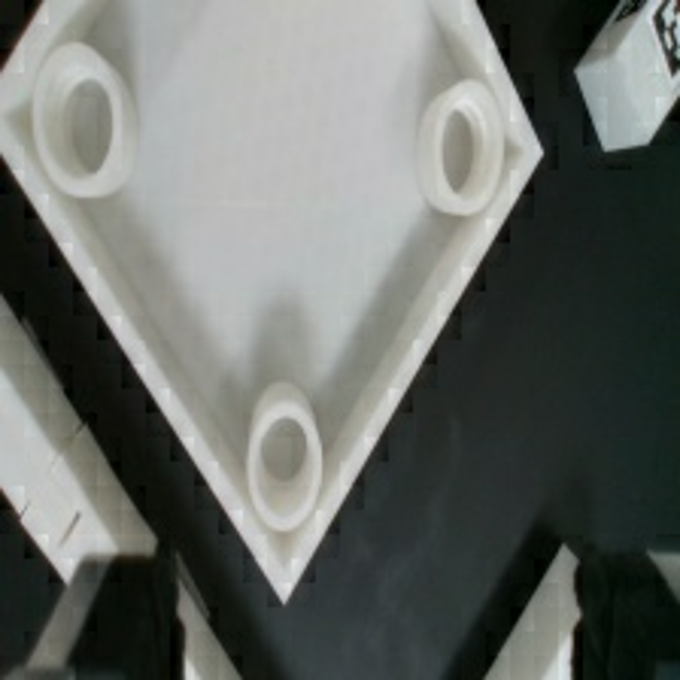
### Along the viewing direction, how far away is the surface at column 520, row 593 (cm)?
about 26.7 cm

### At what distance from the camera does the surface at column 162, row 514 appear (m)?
about 0.229 m

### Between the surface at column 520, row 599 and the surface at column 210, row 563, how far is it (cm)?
about 16.7 cm

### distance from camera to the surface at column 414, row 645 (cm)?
about 25.6 cm

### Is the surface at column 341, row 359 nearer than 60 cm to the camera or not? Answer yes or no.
yes

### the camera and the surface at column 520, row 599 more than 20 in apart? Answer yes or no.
no

